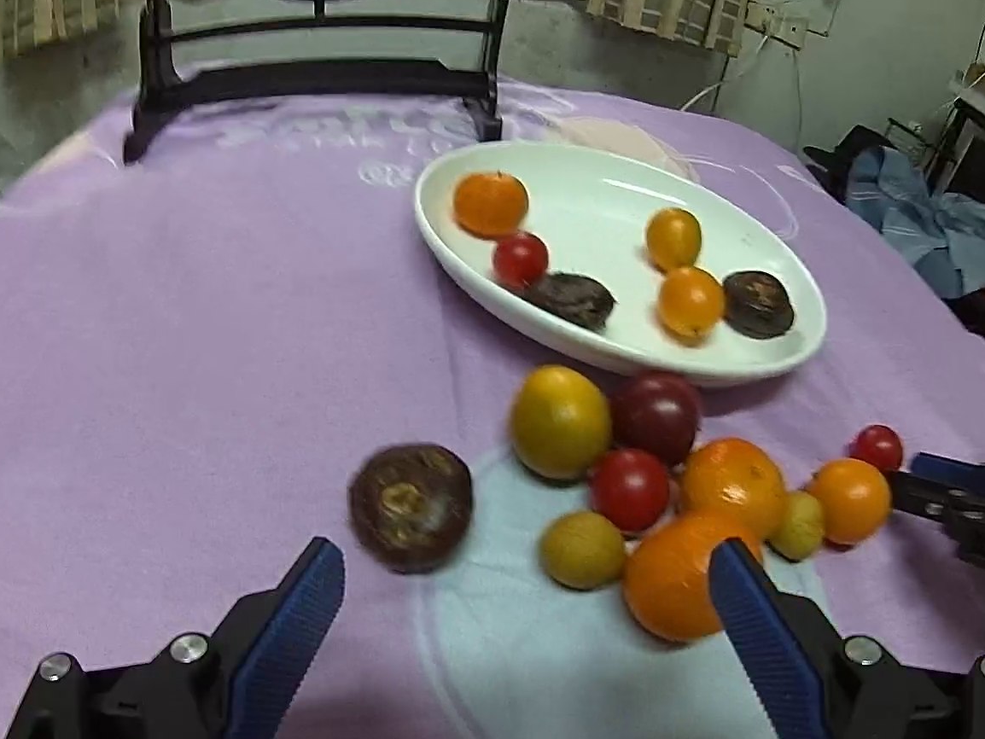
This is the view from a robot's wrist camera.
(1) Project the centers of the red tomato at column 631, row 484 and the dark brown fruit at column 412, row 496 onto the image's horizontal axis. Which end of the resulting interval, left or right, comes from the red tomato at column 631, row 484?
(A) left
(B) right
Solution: (B) right
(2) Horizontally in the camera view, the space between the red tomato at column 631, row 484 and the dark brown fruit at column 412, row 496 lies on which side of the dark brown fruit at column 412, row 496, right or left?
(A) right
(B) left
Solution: (A) right
